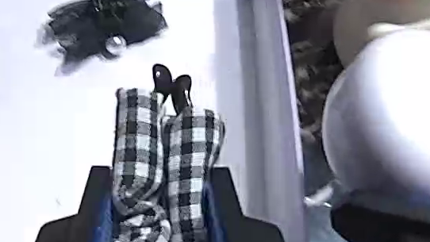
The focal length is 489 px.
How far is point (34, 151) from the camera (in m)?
0.243
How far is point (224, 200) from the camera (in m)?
0.104
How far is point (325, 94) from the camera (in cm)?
28.0
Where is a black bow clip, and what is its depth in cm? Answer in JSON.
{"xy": [101, 26], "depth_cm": 27.3}
